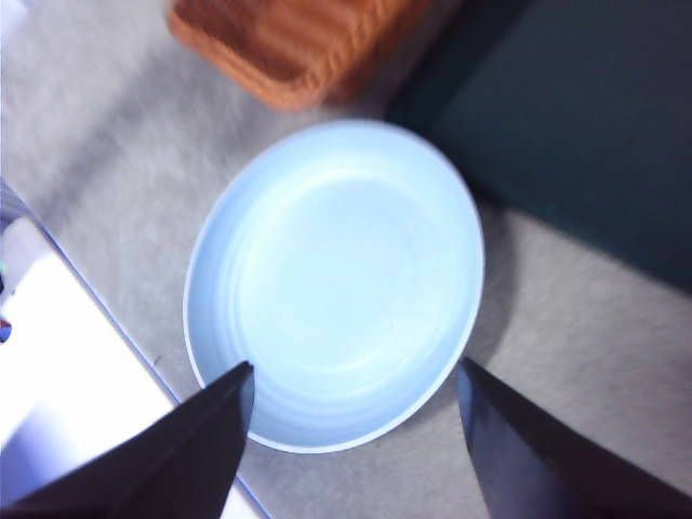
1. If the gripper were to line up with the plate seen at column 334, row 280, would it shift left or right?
left
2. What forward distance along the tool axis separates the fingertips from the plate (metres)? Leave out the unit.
0.182
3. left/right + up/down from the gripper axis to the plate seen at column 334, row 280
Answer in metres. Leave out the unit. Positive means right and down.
-0.013, 0.054
